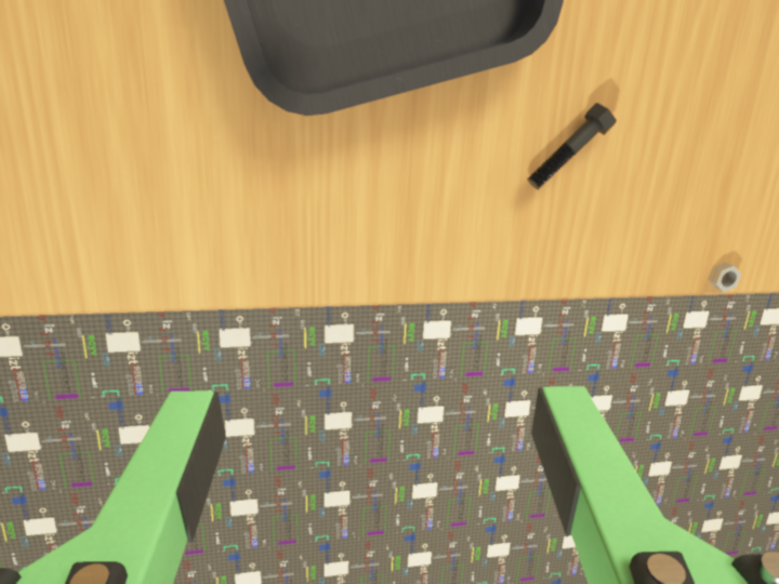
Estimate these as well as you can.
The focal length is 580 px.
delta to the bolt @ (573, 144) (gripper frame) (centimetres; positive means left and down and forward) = [-9, -1, 17]
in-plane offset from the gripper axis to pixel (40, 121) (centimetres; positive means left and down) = [13, -3]
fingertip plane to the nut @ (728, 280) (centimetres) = 18
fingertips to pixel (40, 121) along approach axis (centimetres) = 14
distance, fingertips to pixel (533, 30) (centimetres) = 18
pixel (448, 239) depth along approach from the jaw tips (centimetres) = 16
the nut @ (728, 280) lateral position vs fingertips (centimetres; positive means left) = -19
